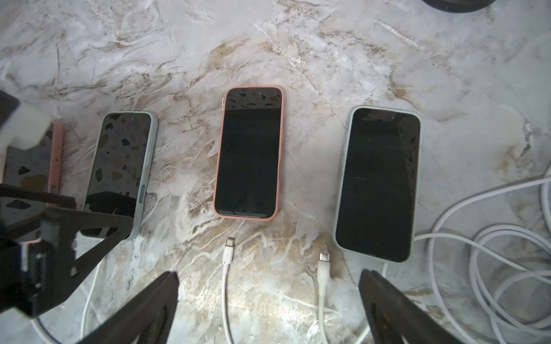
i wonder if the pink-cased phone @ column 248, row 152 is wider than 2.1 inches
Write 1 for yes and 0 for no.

1

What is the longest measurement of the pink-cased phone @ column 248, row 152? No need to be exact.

6 inches.

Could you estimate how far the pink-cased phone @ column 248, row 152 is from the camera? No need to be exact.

9 inches.

